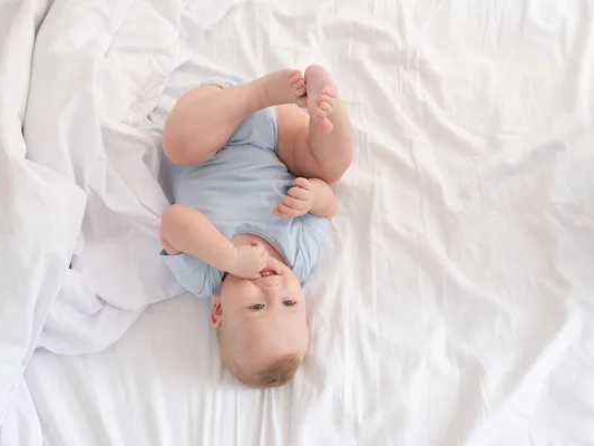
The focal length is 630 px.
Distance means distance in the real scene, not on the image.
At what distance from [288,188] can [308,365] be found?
285 mm

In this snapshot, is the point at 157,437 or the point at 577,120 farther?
the point at 577,120

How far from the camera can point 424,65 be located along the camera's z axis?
1122mm

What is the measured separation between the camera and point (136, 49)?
1.06m

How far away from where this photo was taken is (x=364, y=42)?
1166 mm

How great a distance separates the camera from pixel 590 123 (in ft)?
3.38

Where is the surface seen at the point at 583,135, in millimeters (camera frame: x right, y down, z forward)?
(459, -140, 1018)

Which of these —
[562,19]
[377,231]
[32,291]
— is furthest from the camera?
[562,19]

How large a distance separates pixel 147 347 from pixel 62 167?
0.93 feet

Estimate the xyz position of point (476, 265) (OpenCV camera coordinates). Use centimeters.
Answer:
(27, 6, 94)

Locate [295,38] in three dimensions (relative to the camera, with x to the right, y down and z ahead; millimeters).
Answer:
(-2, -347, 1184)

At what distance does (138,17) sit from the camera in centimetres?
109

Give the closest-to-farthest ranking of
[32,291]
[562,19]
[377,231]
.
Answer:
[32,291]
[377,231]
[562,19]

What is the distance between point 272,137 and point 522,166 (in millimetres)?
403

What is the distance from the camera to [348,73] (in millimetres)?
1140

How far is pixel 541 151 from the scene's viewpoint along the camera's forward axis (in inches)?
39.8

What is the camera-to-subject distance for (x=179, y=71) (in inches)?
44.3

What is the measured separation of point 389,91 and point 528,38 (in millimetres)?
278

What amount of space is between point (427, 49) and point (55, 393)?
837mm

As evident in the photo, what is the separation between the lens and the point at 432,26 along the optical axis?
3.87ft

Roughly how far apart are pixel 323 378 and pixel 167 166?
1.41 feet

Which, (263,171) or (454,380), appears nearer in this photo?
(454,380)

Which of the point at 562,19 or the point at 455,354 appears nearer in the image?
the point at 455,354
